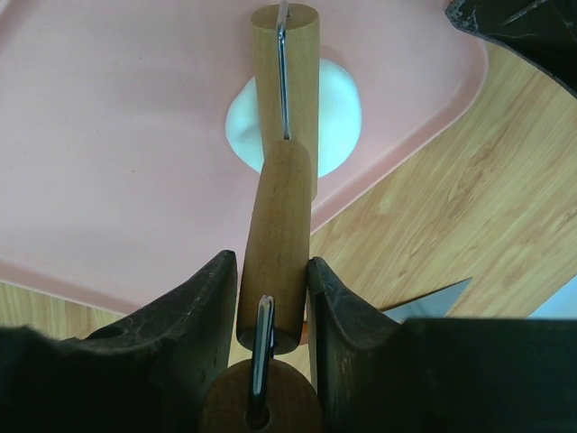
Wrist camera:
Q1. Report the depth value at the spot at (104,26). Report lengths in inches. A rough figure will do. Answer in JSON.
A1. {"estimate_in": 7}

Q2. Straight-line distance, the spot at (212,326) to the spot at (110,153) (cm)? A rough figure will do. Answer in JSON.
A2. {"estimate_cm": 14}

